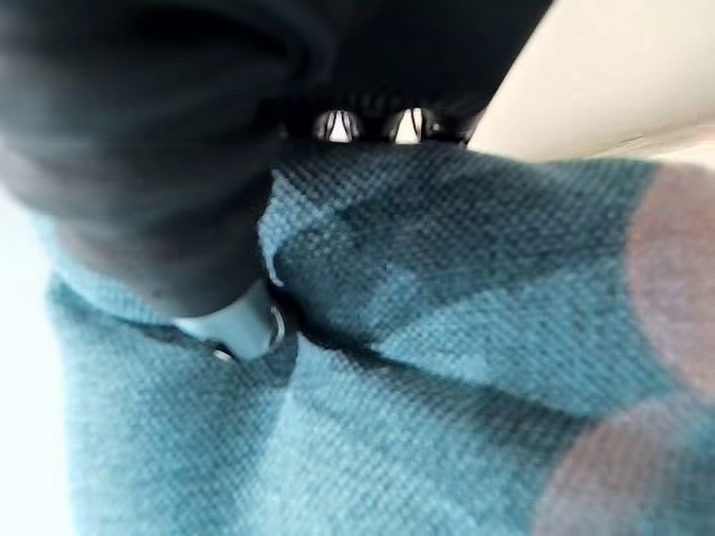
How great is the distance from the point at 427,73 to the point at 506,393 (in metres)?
0.074

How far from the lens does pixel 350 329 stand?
96mm

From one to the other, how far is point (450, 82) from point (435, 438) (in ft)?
0.259

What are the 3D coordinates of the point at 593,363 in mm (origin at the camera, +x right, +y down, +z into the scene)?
(58, 18, 81)

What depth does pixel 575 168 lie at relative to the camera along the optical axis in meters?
0.087

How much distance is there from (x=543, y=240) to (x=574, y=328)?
0.022m

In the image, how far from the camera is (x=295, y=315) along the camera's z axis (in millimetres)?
104

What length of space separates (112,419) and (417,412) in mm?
84

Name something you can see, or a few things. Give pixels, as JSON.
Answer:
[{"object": "fabric", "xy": [447, 369]}]

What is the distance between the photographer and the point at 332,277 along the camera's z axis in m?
0.092

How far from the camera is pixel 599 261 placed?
0.083 metres

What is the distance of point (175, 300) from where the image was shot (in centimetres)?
7.1

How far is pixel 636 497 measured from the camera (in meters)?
0.076

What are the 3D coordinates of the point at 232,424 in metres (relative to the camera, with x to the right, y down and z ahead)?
(-0.031, 0.040, 0.102)

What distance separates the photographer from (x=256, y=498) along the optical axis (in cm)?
9.9
